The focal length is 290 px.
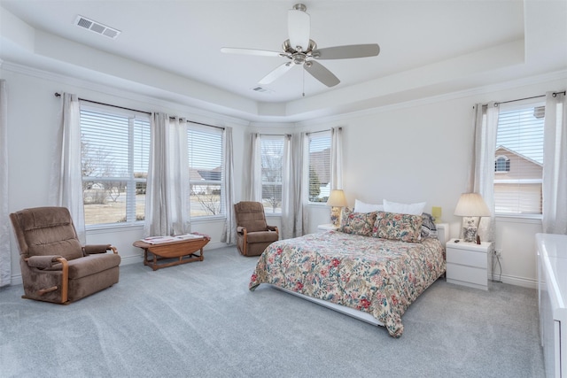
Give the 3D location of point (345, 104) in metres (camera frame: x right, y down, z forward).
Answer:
(1.04, -1.43, 4.81)

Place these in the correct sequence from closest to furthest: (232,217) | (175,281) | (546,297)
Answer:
(546,297)
(175,281)
(232,217)

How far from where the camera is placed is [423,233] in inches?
153

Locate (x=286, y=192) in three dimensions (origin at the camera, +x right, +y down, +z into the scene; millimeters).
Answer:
(66, 76, 6117)

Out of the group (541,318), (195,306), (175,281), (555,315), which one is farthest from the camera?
(175,281)

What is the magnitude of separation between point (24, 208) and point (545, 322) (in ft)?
17.4

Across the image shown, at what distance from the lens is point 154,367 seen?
1.96m

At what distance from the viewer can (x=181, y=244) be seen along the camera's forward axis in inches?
172

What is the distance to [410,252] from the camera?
3131 mm

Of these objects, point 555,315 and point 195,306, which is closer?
point 555,315

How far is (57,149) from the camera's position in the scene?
12.3 ft

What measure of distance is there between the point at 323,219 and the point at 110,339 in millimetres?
4201

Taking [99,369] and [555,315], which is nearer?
[555,315]

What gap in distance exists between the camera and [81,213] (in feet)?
12.9

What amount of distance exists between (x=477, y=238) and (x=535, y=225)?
27.2 inches

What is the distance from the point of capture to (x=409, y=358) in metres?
2.08

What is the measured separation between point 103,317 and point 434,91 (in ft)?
16.1

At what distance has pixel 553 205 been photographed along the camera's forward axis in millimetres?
3393

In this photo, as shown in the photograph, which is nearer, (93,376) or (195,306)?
(93,376)

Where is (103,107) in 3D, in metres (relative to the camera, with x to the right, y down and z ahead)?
(-2.65, -1.20, 4.20)

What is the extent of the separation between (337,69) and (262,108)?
6.94 ft

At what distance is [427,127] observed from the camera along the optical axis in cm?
447

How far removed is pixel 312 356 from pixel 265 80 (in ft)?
8.93
